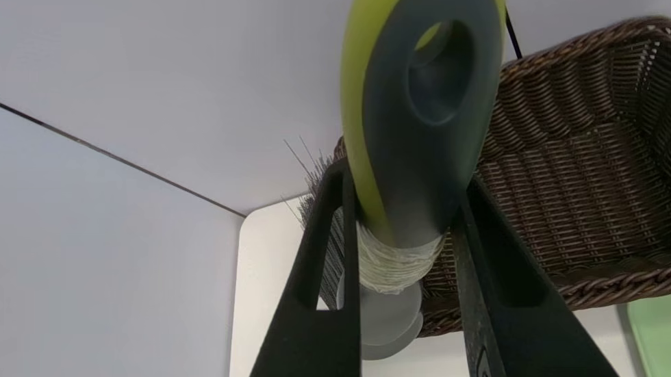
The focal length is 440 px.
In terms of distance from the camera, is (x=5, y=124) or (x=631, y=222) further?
(x=5, y=124)

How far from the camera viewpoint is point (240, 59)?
1.203ft

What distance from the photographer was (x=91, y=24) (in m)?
0.334

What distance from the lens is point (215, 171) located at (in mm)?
523

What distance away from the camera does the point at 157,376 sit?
1.528 ft

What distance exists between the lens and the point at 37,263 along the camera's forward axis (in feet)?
1.324

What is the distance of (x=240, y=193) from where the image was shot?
0.578m

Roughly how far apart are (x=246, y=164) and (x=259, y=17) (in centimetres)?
21.3

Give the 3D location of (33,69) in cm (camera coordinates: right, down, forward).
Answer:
(-24.4, -9.7, 37.3)

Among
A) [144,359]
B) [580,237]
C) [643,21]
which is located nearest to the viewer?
[643,21]

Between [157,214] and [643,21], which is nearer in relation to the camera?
[643,21]

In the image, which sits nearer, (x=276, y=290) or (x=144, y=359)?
(x=144, y=359)

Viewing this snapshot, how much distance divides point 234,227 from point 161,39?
12.56 inches

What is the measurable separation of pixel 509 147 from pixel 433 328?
0.202 m

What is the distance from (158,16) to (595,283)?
35.3 cm

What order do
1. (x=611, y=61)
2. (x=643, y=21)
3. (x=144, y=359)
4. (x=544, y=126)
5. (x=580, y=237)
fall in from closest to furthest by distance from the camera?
(x=643, y=21), (x=611, y=61), (x=580, y=237), (x=544, y=126), (x=144, y=359)

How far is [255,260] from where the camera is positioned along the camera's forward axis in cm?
58.9

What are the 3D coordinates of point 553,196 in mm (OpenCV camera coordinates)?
(201, 7, 393)

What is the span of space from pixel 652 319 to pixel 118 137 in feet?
1.665

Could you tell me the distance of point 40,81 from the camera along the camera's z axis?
1.260 ft

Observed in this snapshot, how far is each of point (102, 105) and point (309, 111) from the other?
187 mm

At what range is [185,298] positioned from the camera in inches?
20.55

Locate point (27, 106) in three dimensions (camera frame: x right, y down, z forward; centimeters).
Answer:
(-27.5, -7.4, 41.3)
